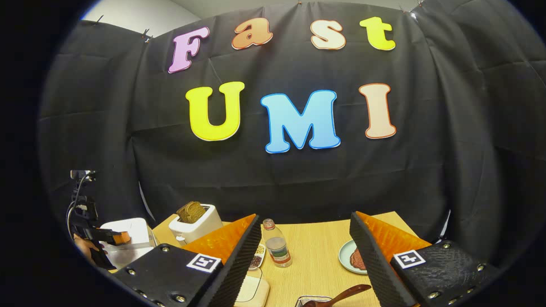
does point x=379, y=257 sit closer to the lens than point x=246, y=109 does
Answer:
yes
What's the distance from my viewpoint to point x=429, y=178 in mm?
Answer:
685 mm
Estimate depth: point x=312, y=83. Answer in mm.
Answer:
798 mm
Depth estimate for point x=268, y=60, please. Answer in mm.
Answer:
815 mm
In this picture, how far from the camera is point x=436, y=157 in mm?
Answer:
668 mm
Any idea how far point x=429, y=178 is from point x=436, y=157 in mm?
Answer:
138 mm
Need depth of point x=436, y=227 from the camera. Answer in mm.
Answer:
659 mm
